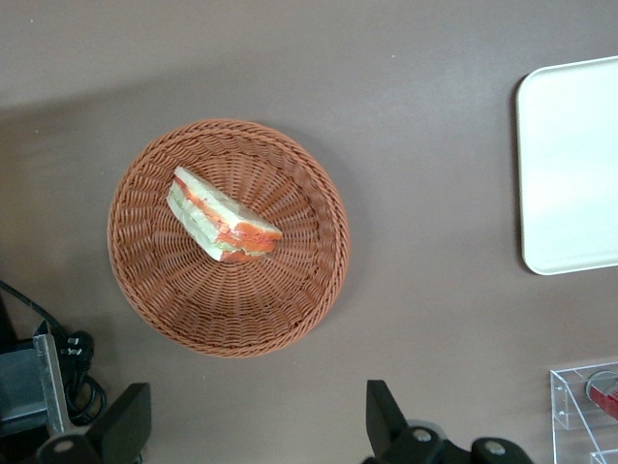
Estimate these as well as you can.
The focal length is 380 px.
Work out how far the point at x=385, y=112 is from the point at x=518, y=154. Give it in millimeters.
181
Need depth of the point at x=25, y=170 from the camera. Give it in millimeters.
489
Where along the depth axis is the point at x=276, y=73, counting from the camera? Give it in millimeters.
467
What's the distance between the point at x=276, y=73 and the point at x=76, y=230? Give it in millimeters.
335
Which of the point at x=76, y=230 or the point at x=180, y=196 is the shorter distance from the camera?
point at x=180, y=196
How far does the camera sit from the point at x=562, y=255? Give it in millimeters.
496
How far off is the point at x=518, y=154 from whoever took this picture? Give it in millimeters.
479
